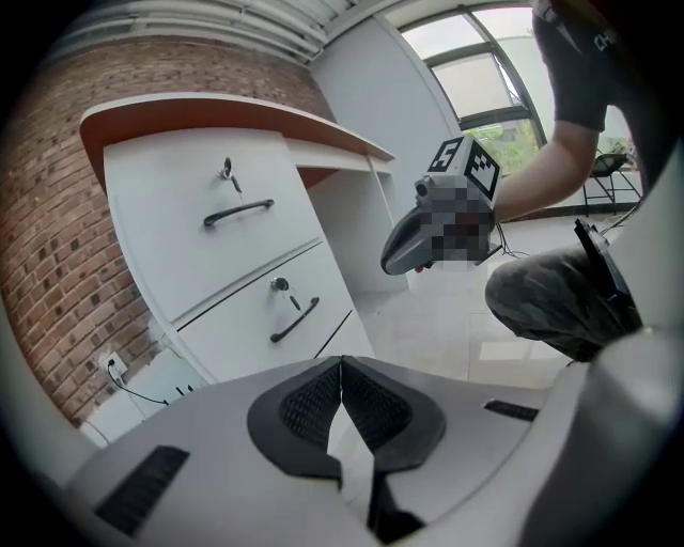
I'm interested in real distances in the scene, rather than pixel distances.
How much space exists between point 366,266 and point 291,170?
2.428 feet

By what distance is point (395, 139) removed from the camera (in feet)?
4.338

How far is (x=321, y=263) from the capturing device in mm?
336

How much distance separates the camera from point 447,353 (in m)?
0.429

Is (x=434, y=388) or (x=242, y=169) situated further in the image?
(x=242, y=169)

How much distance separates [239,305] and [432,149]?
6.131 feet

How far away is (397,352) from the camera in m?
0.518

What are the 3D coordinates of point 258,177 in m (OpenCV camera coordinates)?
(-0.145, -0.165, 0.235)

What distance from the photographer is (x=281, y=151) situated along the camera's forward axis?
27.8 centimetres

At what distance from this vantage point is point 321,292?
327 millimetres

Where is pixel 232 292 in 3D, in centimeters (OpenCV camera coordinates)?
(-15.0, 2.5, 19.5)

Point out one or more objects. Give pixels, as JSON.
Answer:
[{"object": "brick wall", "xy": [53, 267]}]

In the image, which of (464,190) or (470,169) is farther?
(464,190)

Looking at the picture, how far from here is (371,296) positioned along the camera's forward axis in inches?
37.55

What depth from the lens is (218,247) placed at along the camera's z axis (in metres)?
0.183

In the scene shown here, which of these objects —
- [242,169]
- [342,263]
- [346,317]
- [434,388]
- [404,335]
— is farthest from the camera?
[342,263]

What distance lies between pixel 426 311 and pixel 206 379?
2.409 feet

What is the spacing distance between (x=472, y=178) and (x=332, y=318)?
33.3 centimetres
